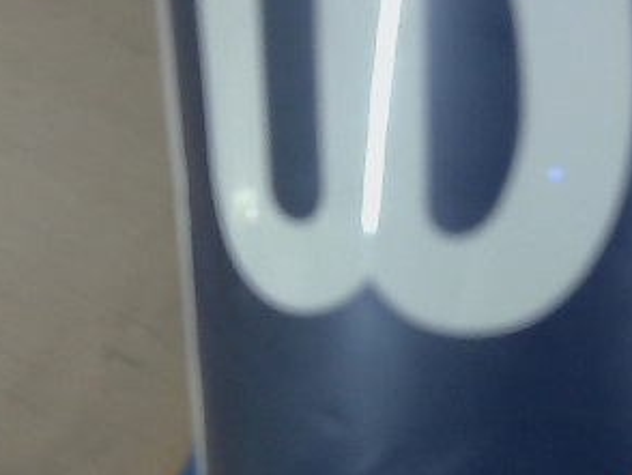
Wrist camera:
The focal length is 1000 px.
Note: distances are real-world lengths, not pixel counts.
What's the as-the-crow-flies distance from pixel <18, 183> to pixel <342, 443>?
17.6 cm
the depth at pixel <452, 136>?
10.9 cm
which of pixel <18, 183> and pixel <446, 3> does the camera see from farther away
pixel <18, 183>
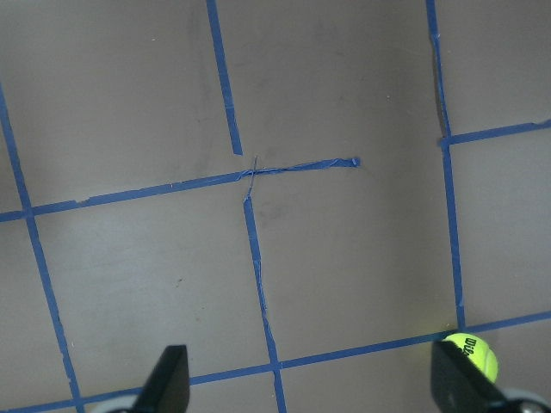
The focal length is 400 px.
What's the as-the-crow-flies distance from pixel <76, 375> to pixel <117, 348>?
6.1 cm
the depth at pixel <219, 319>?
47.7 cm
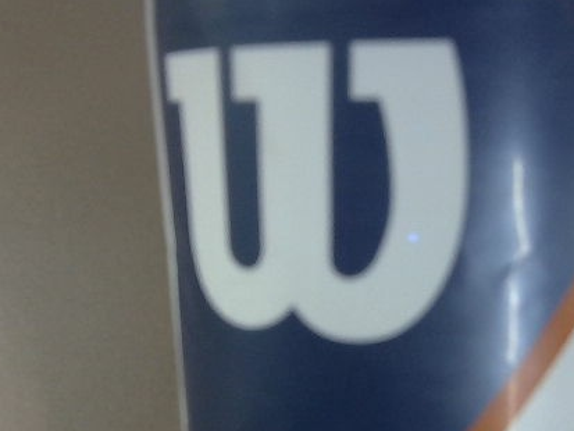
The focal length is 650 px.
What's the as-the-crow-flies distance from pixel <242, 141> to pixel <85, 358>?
9.5 cm
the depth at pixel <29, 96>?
16.5 cm
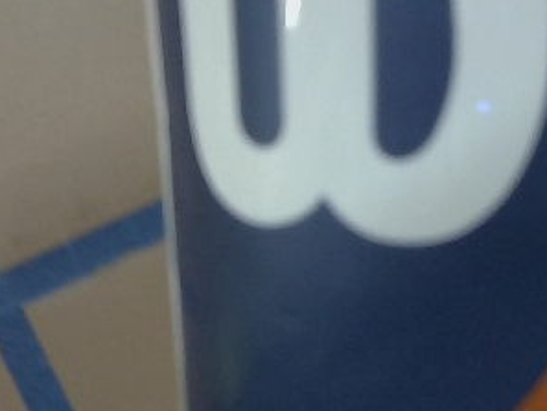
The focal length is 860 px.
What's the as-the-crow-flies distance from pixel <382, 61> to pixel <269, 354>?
4.5 cm
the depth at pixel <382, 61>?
10.8 cm
